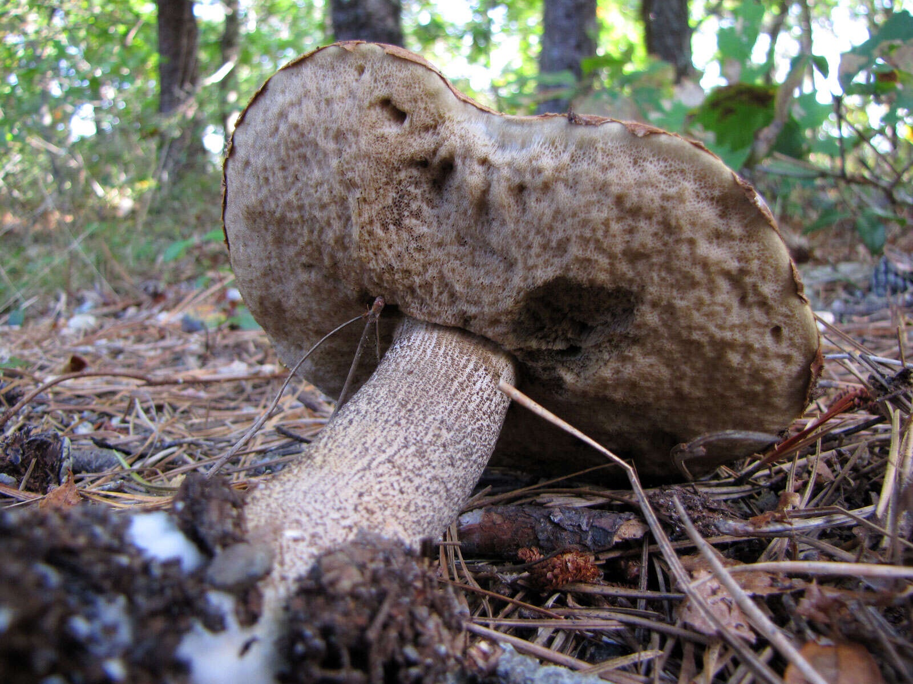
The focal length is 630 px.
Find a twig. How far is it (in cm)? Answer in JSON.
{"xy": [274, 402], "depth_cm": 13.9}
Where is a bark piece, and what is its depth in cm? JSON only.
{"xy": [536, 529], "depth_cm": 12.8}
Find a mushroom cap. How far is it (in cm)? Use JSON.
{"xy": [520, 255], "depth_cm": 11.6}
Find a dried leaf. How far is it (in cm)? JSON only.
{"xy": [724, 597], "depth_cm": 10.6}
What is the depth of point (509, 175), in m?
0.108
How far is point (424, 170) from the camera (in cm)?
11.6
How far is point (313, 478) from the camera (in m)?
0.105
